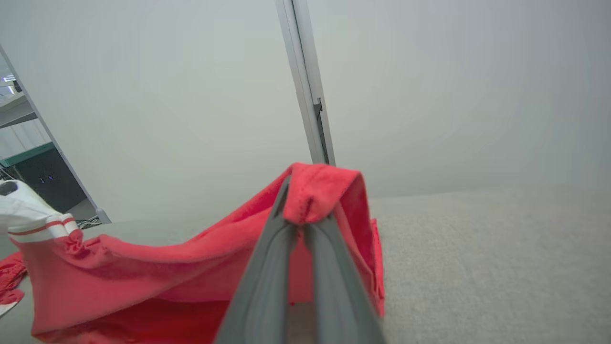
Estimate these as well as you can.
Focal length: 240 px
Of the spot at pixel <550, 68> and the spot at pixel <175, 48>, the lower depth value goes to the spot at pixel <550, 68>.
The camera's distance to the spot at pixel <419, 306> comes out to 20.5 cm.
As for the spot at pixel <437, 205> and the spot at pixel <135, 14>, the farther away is the spot at pixel <135, 14>.
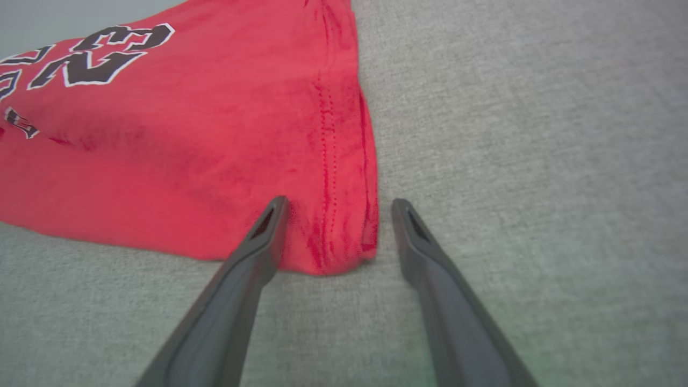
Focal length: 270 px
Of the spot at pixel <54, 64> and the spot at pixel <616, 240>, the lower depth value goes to the spot at pixel <616, 240>.
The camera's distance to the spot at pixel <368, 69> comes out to 12.7 cm.
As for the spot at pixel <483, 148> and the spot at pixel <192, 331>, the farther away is the spot at pixel <483, 148>.
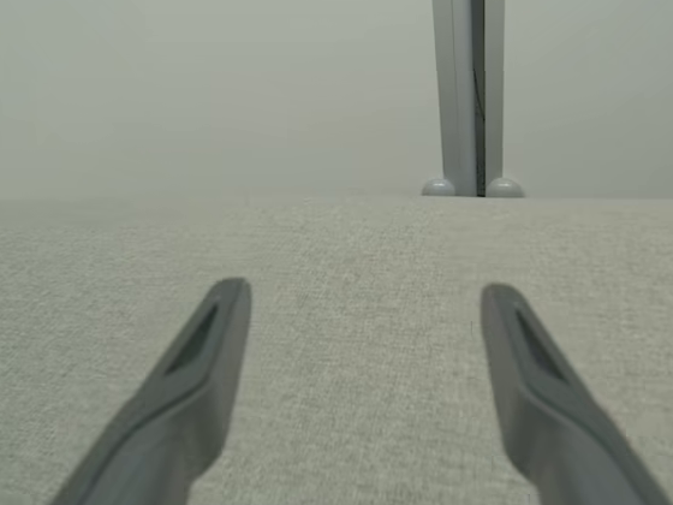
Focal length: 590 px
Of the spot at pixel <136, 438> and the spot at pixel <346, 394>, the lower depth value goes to the spot at pixel <136, 438>.
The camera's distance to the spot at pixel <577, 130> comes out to 56.5 cm.
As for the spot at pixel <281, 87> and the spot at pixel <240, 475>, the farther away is the spot at pixel <281, 87>.
